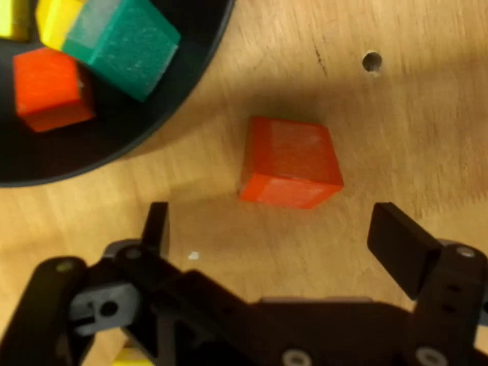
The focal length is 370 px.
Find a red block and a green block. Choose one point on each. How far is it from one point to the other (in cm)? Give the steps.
Red block: at (294, 157), depth ≈ 17.0 cm
Green block: at (133, 51), depth ≈ 15.1 cm
Gap in the image plane ≈ 8.1 cm
Depth gap = 17.0 - 15.1 = 1.9 cm
Total distance = √(gap in the image plane² + depth gap²) = √(8.1² + 1.9²) = 8.3 cm
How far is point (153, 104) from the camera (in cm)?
15.0
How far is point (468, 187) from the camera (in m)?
0.205
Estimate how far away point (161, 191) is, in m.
0.204
